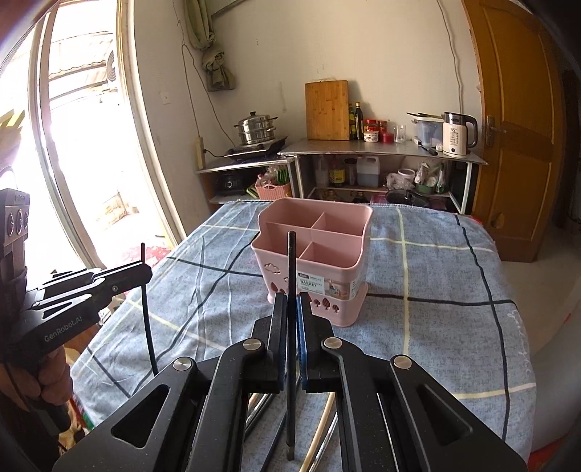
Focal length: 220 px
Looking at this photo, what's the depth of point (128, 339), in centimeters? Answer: 30.6 cm
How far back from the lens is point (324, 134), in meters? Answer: 1.413 m
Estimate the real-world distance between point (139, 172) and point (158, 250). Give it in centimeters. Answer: 94.1 cm
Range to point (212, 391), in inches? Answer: 2.1 in
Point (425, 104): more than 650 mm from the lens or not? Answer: yes
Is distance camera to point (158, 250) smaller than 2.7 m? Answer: yes
